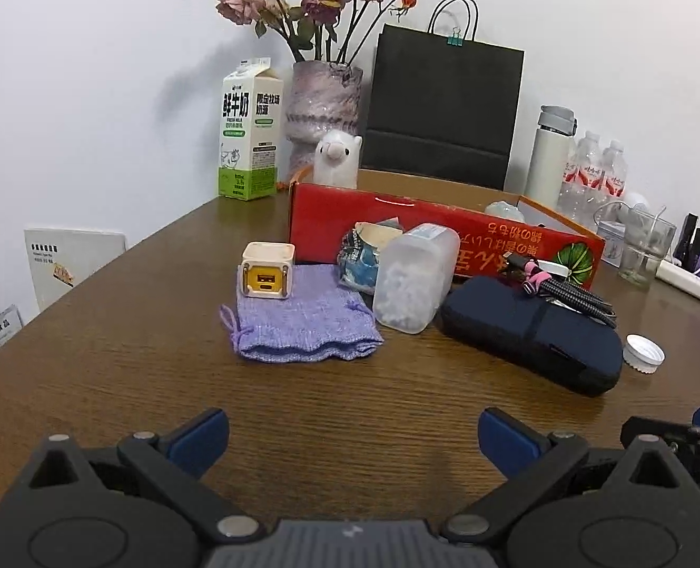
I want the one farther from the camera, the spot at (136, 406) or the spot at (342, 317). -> The spot at (342, 317)
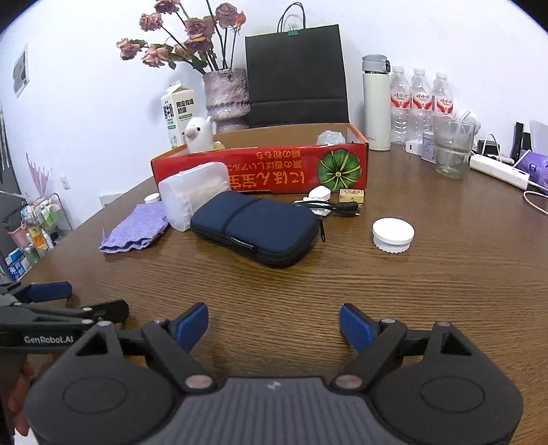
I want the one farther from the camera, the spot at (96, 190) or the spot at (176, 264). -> The spot at (96, 190)
